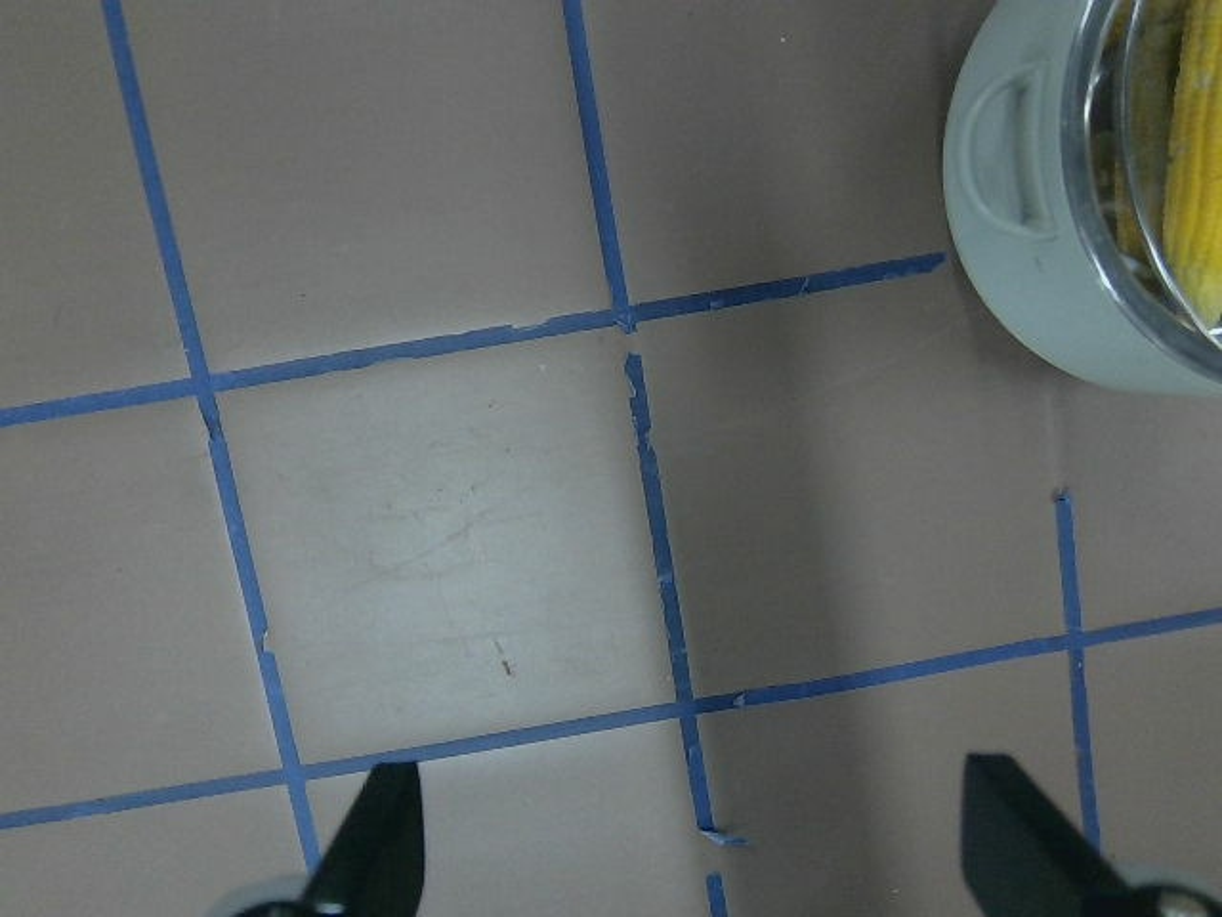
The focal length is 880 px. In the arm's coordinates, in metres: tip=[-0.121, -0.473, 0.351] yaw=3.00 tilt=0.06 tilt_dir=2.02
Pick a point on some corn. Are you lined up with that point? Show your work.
Corn: pixel (1194, 151)
Going straight down, the gripper lands at: (618, 468)
Error right in the picture ≈ 0.240 m
Error up in the picture ≈ 0.151 m
Picture right, in the arm's axes = (cos(yaw), sin(yaw)) = (cos(3.00), sin(3.00)) = (-0.990, 0.141)
Picture up, in the arm's axes = (-sin(yaw), cos(yaw)) = (-0.141, -0.990)
Move = error right * picture right + error up * picture up = 0.240 * (-0.990, 0.141) + 0.151 * (-0.141, -0.990) = (-0.259, -0.116) m
Goal = tip + move = (-0.121, -0.473) + (-0.259, -0.116) = (-0.380, -0.589) m
Distance to move = sqrt((-0.259)^2 + (-0.116)^2) = 0.284 m
Lined up (within 0.02 m)? 0.284 >= 0.02, so no
